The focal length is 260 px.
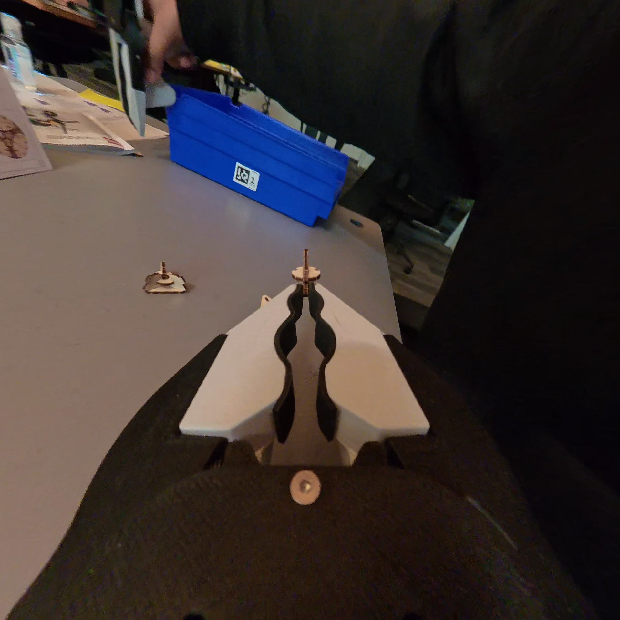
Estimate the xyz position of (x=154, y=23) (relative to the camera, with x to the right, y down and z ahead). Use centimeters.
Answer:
(-18.6, -34.3, 31.2)

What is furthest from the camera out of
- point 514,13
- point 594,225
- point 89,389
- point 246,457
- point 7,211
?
point 7,211

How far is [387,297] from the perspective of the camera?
14.74 inches

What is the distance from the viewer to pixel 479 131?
23.5 cm

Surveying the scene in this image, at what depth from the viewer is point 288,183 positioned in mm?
416

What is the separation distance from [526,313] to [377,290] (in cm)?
22.7

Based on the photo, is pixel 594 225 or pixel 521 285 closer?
pixel 594 225

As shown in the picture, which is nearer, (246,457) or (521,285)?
(246,457)

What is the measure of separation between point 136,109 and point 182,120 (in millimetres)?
60

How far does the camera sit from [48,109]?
0.381 meters

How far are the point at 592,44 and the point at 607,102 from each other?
4.5 cm

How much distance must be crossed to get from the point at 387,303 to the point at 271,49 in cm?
32.9

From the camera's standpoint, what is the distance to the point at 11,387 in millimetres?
138

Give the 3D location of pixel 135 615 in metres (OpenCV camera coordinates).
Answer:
(-0.025, 0.043, 0.037)

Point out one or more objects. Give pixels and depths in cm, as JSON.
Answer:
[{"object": "bench", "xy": [84, 335], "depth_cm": 17.2}, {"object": "small flat plywood assembly", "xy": [165, 282], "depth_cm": 22.0}, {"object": "thin wooden pin", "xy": [305, 268], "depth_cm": 15.1}]

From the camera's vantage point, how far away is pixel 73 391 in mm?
147

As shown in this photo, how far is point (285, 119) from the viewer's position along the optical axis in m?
4.985

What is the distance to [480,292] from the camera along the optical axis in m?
0.184
